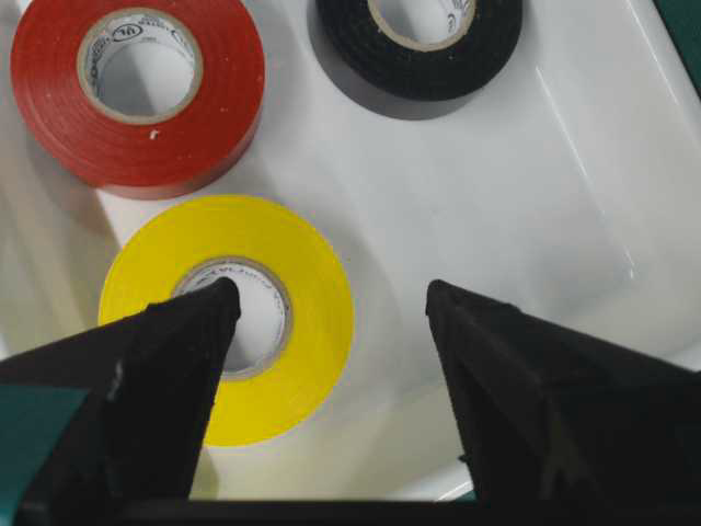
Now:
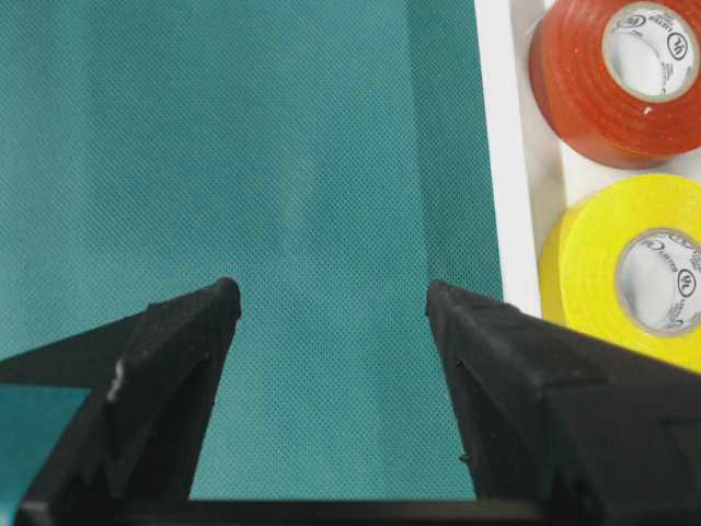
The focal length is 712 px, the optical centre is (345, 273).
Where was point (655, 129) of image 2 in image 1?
[170, 153]
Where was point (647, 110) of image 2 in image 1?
[153, 133]
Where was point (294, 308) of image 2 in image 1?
out of view
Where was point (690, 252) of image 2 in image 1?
[258, 272]
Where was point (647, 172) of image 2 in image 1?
[206, 191]
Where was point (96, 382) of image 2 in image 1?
on the gripper
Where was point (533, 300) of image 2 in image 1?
hidden
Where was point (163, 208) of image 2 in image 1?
out of view
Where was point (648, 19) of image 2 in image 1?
[140, 24]
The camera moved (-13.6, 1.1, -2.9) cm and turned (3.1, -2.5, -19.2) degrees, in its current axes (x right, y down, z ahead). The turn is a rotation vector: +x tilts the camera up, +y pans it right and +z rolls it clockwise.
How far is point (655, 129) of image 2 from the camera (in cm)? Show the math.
Same point in image 1: (170, 153)
Lens distortion: small
Without the rotation = (170, 153) rotated by (-3.1, 2.5, 19.2) degrees = (245, 148)
Disparity in x = 245 - 655 = -410 px
Pixels from centre = 245 - 345 = -100 px
Depth = (focal length * move right - pixels from centre * move ahead) / disparity = (712 * (-13.6) - (-100) * (-2.9)) / (-410) = (-9683.2 - 290) / (-410) = -9973.2 / (-410) = 24.3 cm
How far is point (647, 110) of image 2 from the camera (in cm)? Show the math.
Same point in image 1: (153, 133)
Lens distortion: small
Without the rotation = (153, 133) rotated by (-3.1, 2.5, 19.2) degrees = (236, 124)
Disparity in x = 236 - 647 = -411 px
Pixels from centre = 236 - 345 = -109 px
Depth = (focal length * move right - pixels from centre * move ahead) / disparity = (712 * (-13.6) - (-109) * (-2.9)) / (-411) = (-9683.2 - 316.1) / (-411) = -9999.3 / (-411) = 24.3 cm
